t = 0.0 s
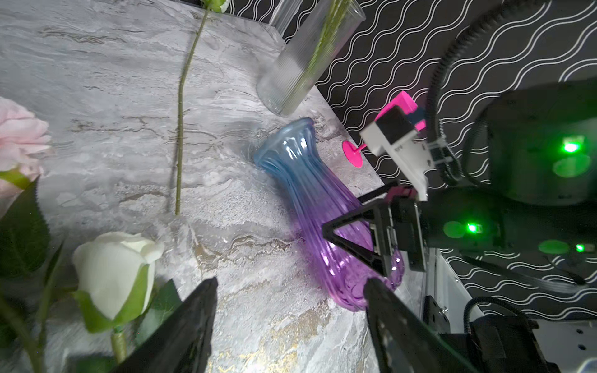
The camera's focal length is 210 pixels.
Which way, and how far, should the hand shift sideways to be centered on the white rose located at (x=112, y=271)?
12.0 centimeters to the left
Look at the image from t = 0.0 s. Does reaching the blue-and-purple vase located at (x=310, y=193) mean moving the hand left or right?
right
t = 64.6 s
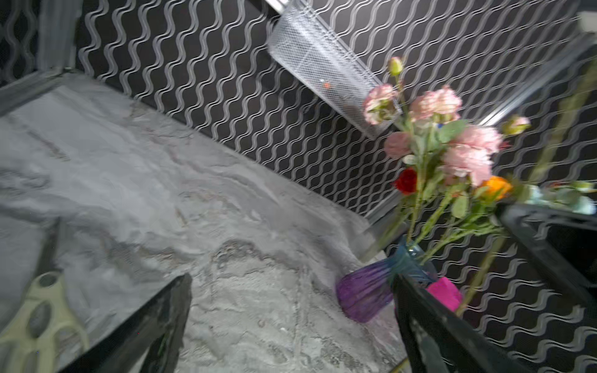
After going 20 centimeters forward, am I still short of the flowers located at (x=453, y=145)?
yep
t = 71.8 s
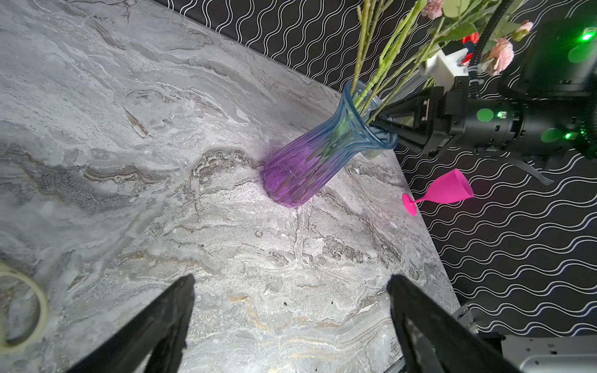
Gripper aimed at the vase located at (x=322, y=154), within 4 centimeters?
nope
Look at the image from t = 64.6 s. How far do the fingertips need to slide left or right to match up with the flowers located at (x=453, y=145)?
30.7 centimeters to the right
